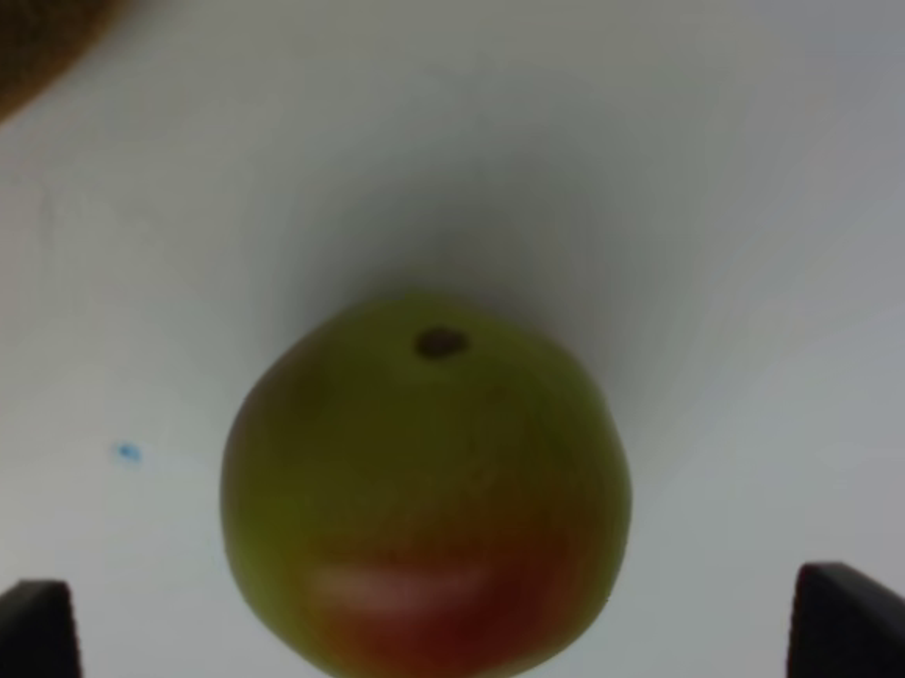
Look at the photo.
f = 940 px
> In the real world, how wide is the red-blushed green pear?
About 0.07 metres.
